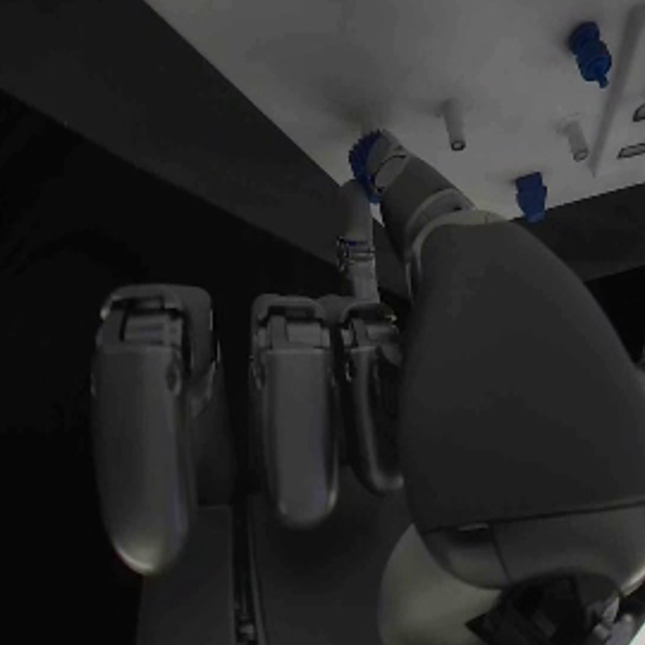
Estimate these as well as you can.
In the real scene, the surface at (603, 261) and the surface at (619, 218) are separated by 7.2 in, point to point.
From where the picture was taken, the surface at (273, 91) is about 4.8 in away.
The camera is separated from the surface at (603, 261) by 14.2 in.
